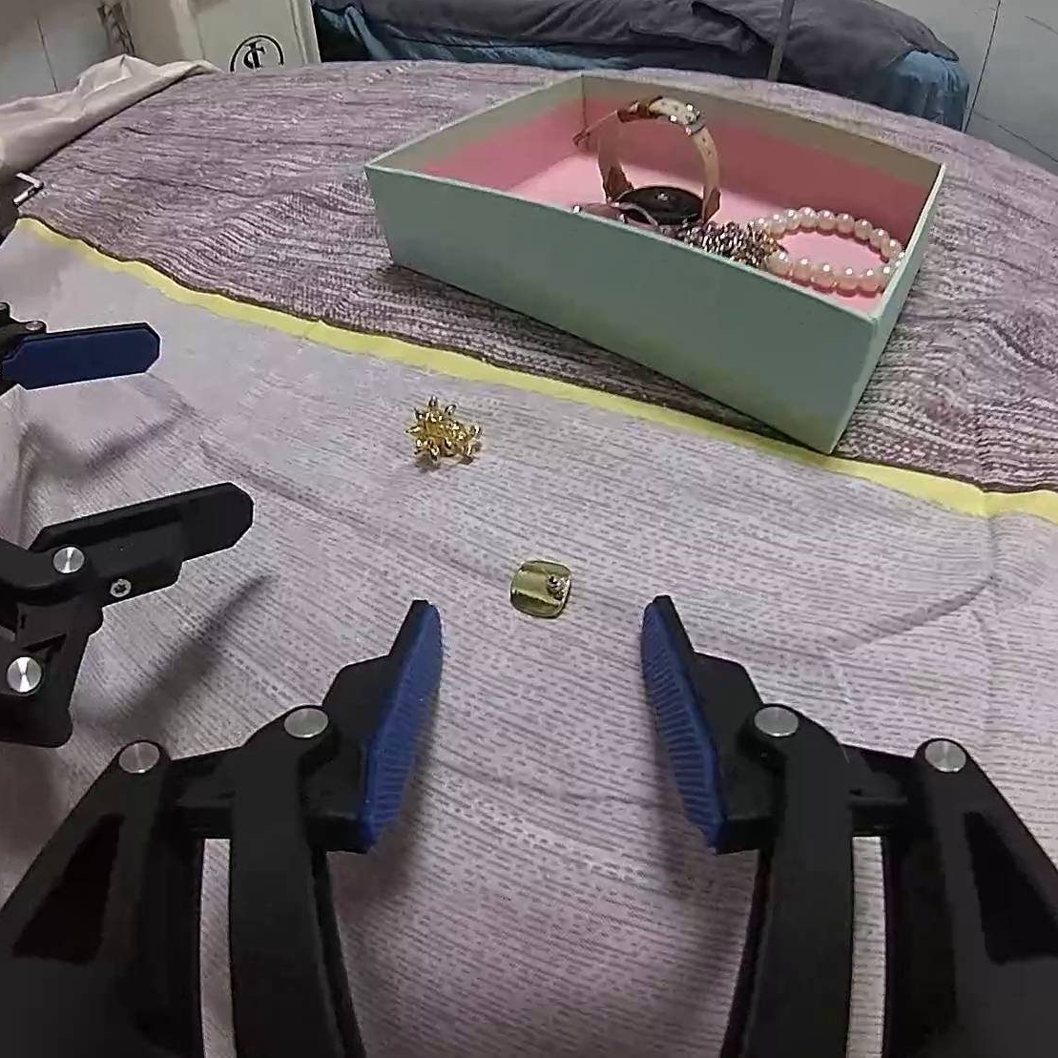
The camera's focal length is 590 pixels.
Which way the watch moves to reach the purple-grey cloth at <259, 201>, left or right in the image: left.
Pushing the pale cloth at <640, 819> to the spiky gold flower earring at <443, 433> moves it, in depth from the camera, farther
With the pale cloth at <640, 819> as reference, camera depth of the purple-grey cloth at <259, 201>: farther.
